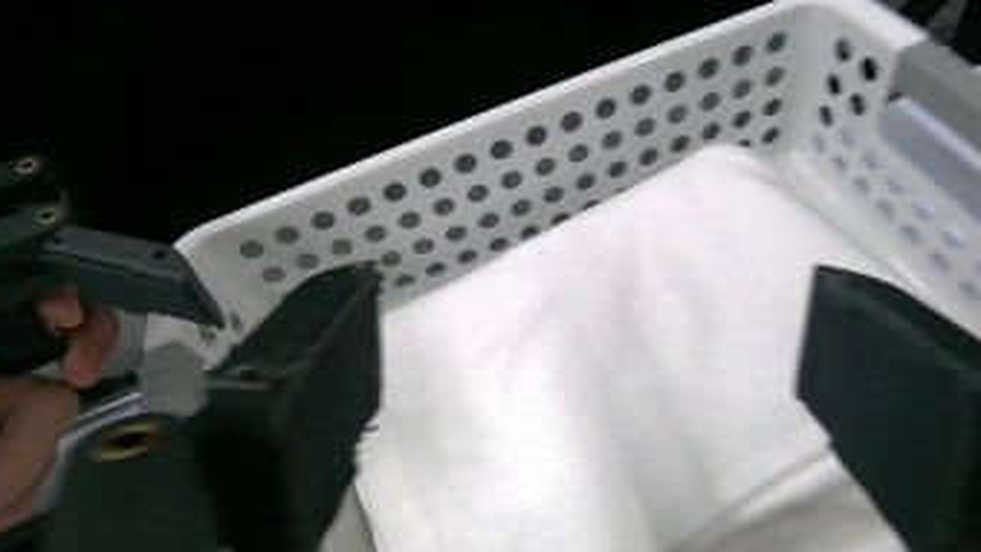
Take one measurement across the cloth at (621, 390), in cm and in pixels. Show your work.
True span ≈ 17.9 cm
Endpoints: (371, 519), (873, 261)
Span in pixels = √((873 − 371)² + (519 − 261)²) = 564 px
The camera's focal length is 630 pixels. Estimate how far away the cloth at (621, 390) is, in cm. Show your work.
Depth = focal length × true span ÷ span in pixels = 630 × 17.9 ÷ 564 = 20.0 cm
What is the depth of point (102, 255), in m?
0.152
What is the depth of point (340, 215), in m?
0.232
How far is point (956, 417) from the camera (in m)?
0.074
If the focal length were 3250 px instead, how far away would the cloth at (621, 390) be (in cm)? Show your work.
Depth = focal length × true span ÷ span in pixels = 3250 × 17.9 ÷ 564 = 103.1 cm
